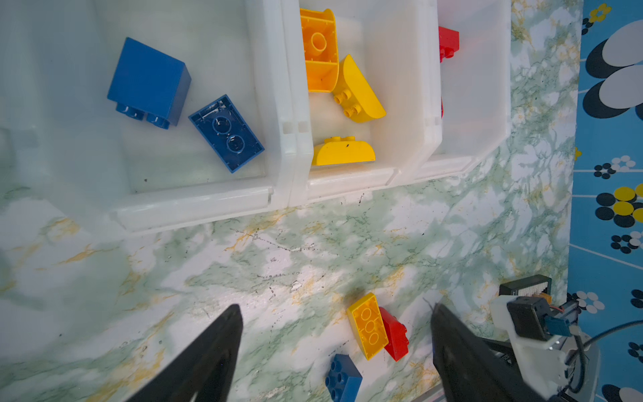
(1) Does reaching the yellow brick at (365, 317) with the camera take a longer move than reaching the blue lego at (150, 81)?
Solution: yes
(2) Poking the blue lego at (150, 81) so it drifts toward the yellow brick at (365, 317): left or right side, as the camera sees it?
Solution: left
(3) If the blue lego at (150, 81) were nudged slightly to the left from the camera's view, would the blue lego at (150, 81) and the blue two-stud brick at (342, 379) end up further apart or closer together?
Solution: further apart
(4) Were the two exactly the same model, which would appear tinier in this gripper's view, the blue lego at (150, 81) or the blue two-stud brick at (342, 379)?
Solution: the blue two-stud brick
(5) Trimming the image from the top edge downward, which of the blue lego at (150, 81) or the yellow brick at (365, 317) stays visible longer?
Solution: the yellow brick
